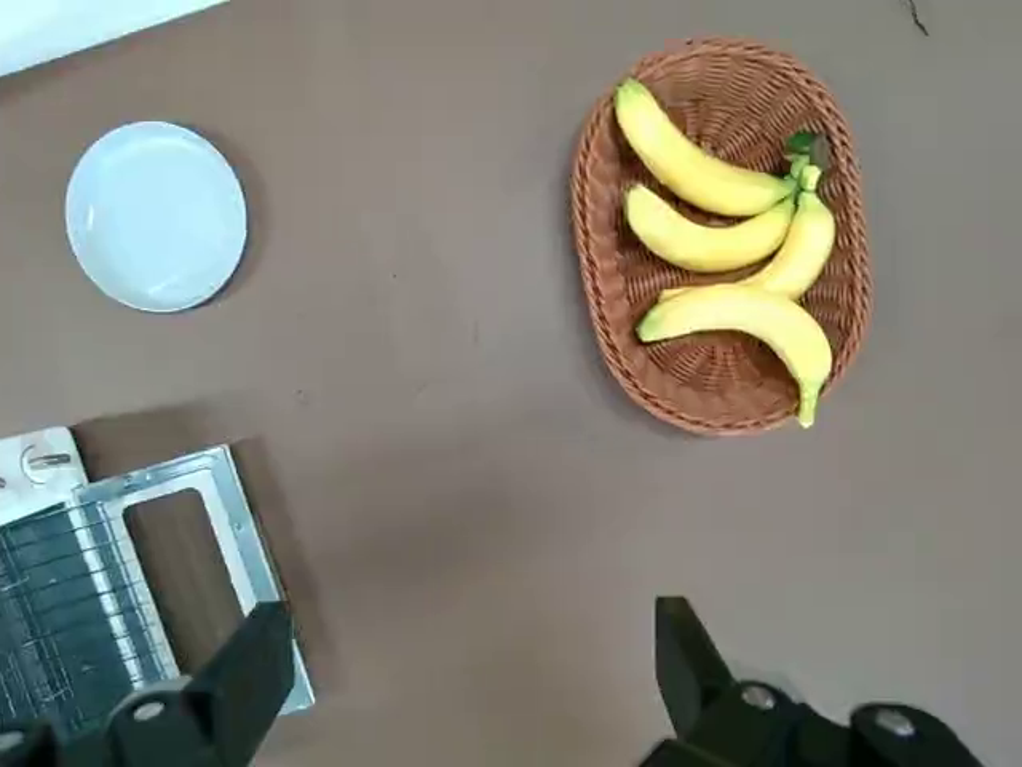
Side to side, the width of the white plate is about 183 mm.
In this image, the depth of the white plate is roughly 622 mm.
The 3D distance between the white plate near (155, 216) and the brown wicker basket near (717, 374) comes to 583 mm.
